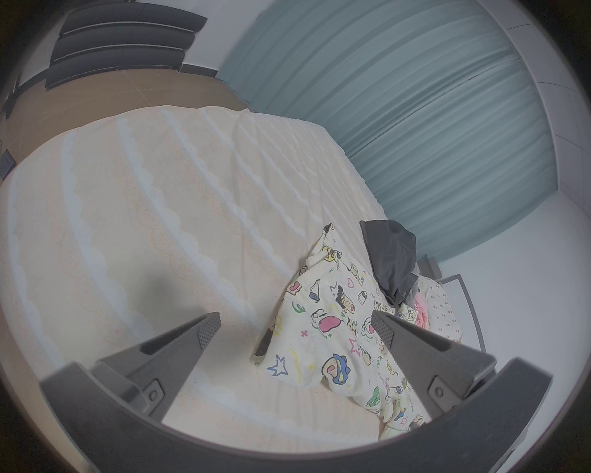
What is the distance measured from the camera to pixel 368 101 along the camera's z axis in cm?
100.4

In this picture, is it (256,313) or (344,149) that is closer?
(256,313)

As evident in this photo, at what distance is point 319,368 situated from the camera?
15.2cm

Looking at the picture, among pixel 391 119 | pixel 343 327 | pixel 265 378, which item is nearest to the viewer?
pixel 265 378

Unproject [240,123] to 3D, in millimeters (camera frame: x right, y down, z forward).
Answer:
(-118, -247, 294)

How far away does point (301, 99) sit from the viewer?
3.829 feet

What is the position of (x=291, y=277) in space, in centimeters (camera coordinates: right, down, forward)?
(-0.5, 5.5, 21.0)

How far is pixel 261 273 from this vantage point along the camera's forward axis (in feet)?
0.594

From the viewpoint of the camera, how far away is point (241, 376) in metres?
0.110

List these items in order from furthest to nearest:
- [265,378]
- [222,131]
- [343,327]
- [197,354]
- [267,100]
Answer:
[267,100] → [222,131] → [343,327] → [265,378] → [197,354]

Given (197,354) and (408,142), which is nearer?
(197,354)

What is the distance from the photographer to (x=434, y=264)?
5.140 ft

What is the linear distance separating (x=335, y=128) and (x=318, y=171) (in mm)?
1115

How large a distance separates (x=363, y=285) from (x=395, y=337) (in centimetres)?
30.2

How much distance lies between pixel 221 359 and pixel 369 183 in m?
1.632

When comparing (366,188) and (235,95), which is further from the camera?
(235,95)

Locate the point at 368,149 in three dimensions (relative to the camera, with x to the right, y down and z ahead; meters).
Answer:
(0.653, -0.773, 1.237)

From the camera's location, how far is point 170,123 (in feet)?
0.545

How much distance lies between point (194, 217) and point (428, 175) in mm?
1752

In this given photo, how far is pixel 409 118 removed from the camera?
953 millimetres

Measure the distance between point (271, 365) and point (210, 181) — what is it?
22.0 cm

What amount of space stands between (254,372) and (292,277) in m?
0.123

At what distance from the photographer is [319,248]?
0.919 feet
